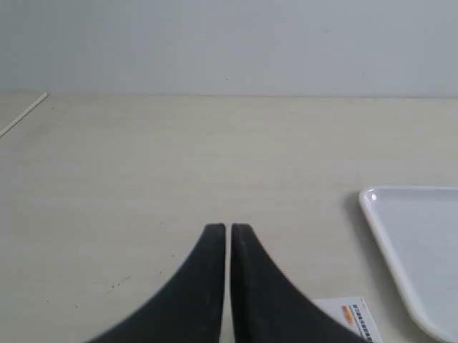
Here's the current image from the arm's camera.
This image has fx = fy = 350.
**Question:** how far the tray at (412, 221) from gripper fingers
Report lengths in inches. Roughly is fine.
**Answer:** 13

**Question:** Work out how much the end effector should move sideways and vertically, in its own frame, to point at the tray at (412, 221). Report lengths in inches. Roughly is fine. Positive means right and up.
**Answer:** 8, -5

